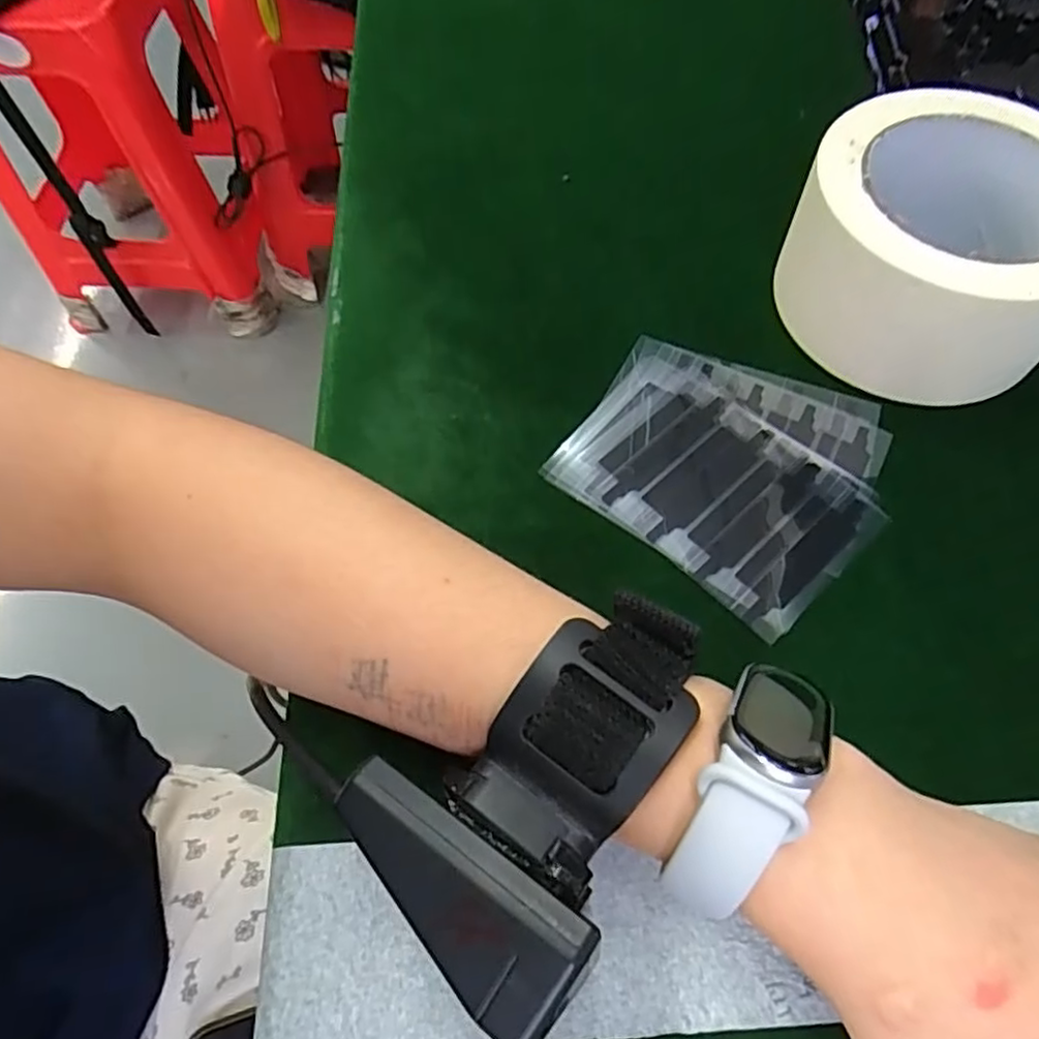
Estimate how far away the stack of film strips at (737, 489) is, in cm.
25.3
